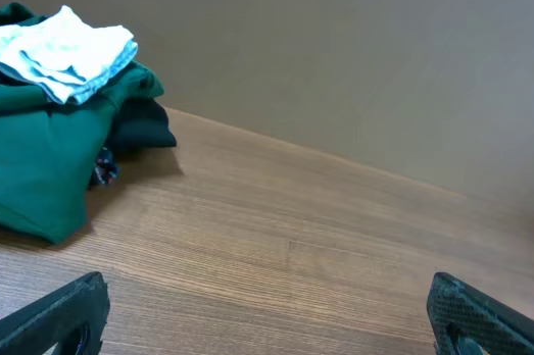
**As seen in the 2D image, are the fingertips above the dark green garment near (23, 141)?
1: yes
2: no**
2

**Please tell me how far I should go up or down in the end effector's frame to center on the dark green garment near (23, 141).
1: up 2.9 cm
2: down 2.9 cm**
2

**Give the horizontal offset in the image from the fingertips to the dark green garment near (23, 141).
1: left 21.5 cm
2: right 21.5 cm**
1

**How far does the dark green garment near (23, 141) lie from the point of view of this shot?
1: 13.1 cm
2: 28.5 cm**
2

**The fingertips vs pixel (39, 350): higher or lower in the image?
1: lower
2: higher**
2

